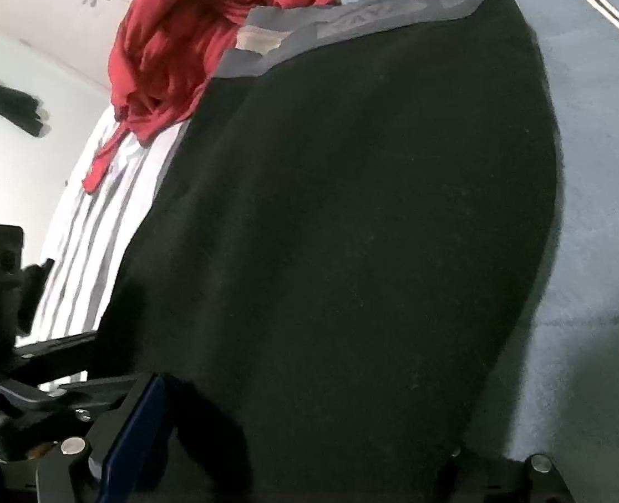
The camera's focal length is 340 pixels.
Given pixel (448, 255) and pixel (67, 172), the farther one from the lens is pixel (67, 172).
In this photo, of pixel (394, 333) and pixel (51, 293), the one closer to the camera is pixel (394, 333).
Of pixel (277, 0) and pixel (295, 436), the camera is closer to pixel (295, 436).
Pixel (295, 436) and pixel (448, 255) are 3 in apart.
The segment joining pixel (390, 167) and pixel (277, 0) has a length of 9 in.
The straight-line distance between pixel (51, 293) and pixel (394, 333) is 23 in.
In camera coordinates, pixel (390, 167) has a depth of 5 in.
